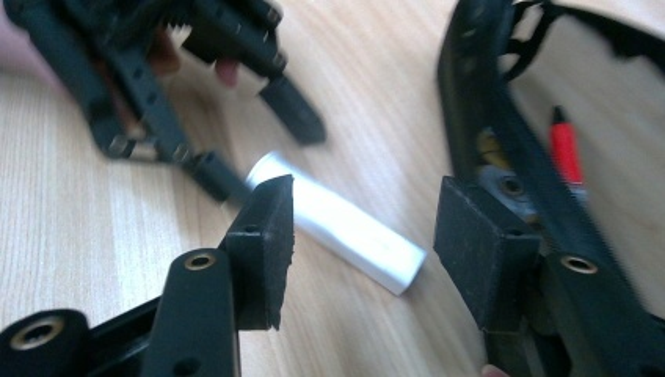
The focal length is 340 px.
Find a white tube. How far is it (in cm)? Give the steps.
Position in the image: (347, 231)
Edges: (256, 166), (414, 276)
Size in the image = sqrt((414 - 256)^2 + (276 - 166)^2) = 193 px
Physical size: about 9.0 cm
Distance from the camera = focal length * physical size / size in the image = 340 * 9.0 / 193 = 15.9 cm
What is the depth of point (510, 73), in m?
0.237
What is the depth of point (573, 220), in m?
0.098
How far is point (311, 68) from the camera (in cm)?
24.1
